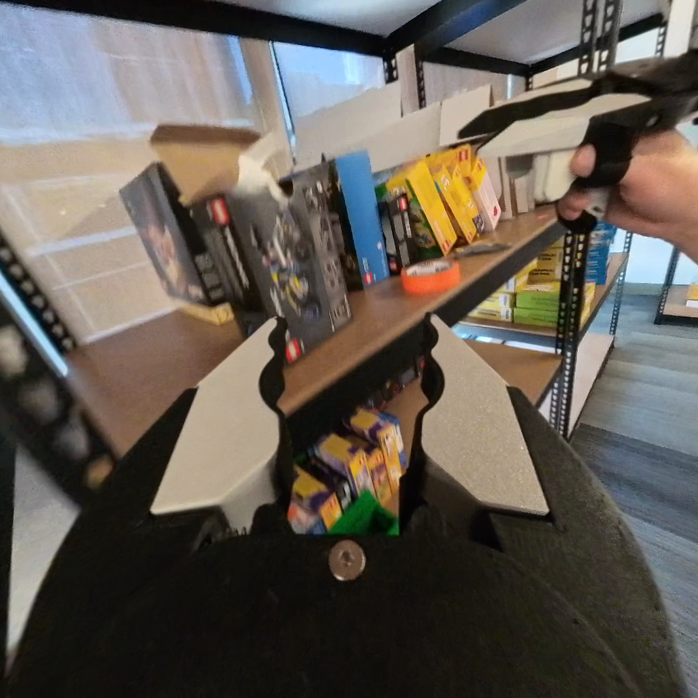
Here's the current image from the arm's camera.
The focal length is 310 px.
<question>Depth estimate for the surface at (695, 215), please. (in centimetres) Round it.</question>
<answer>23 centimetres</answer>
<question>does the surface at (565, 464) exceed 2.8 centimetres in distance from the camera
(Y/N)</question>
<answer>Y</answer>
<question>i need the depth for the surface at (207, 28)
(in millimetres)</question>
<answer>690 millimetres</answer>
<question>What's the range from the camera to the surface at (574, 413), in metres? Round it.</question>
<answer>1.60 metres</answer>
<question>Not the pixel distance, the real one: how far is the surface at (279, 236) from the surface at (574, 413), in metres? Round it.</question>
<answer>1.85 metres</answer>
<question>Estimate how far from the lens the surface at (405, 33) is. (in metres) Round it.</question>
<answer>0.98 metres</answer>
